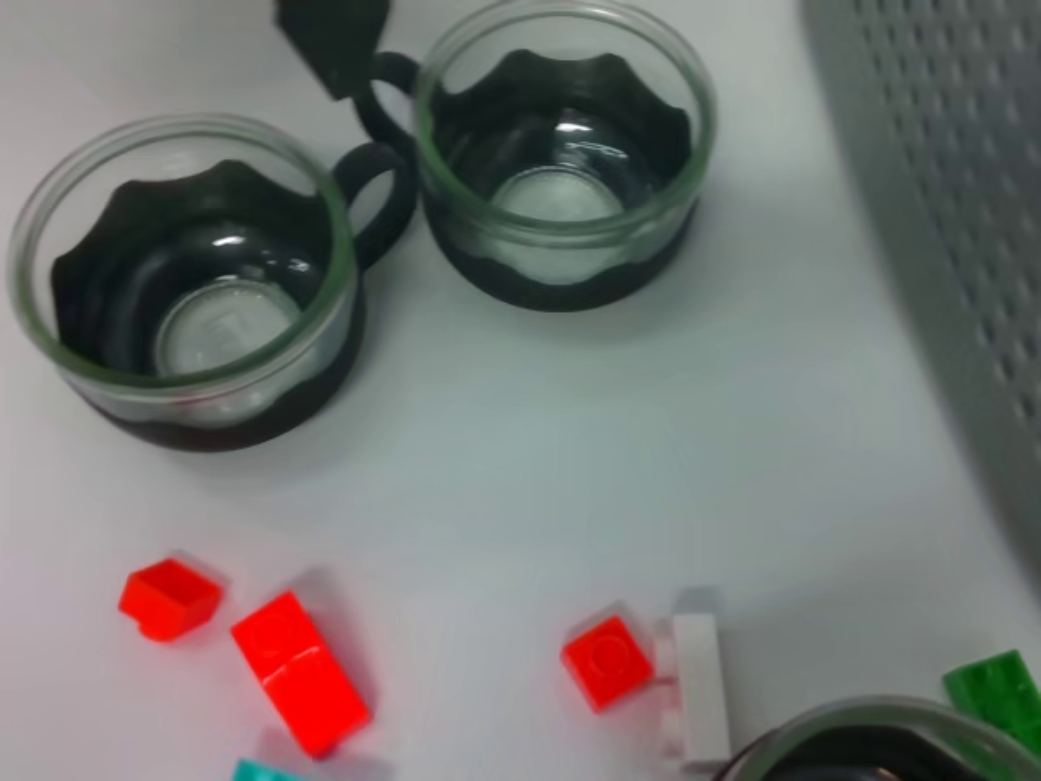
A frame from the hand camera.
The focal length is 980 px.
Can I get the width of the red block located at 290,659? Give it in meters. Somewhere near 0.016 m.
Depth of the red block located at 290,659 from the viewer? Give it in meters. Estimated at 0.226 m.
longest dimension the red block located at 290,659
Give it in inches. 1.3 in end to end.
